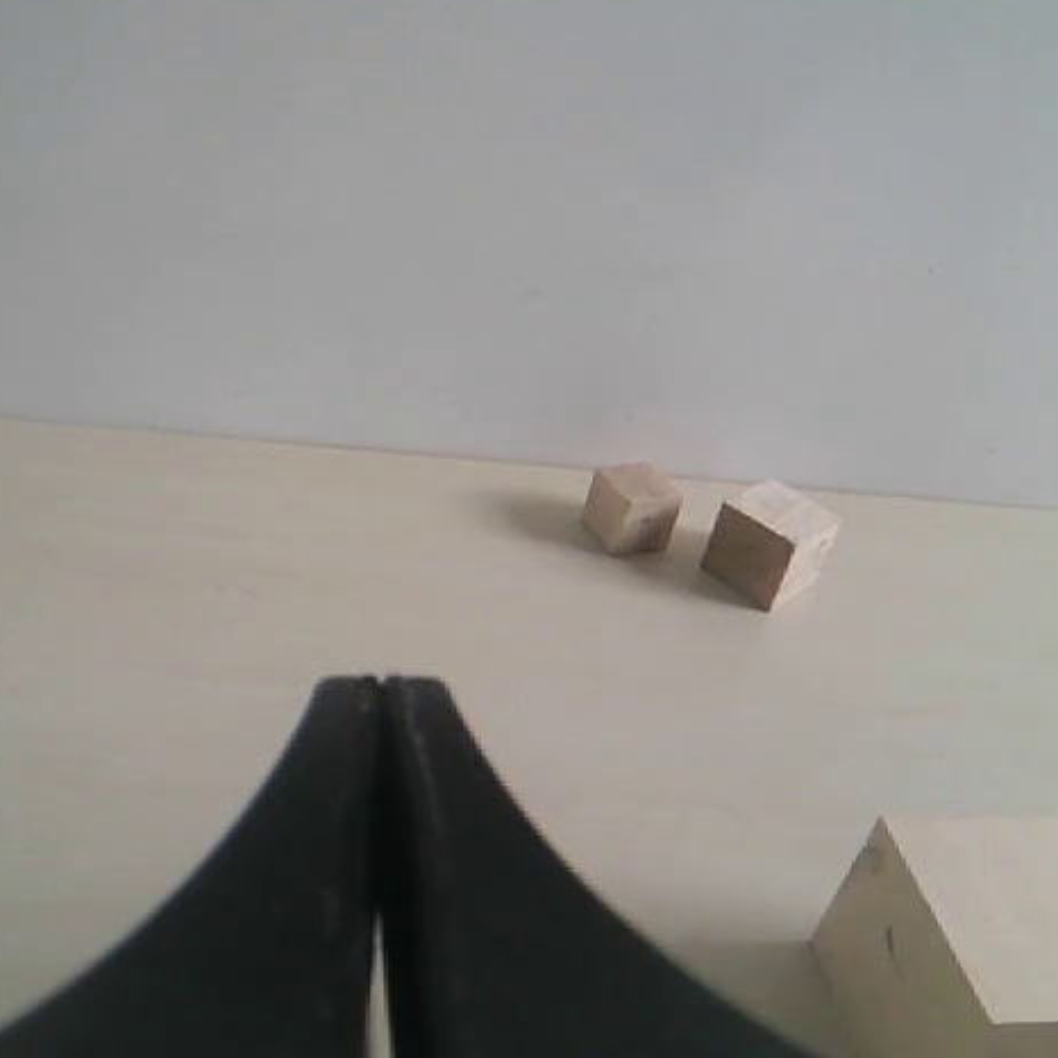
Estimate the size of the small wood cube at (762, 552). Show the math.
Real size ≈ 6.9 cm
Endpoints: (740, 593), (797, 493)
Apparent size = √((797 − 740)² + (593 − 493)²) = 115 px
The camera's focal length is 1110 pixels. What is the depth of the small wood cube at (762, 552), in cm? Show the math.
Depth = focal length × real size / apparent size = 1110 × 6.9 / 115 = 66.6 cm
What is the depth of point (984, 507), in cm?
77.7
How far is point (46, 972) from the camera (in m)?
0.412
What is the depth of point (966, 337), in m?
0.707
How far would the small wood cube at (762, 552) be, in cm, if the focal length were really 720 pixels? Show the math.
Depth = focal length × real size / apparent size = 720 × 6.9 / 115 = 43.2 cm
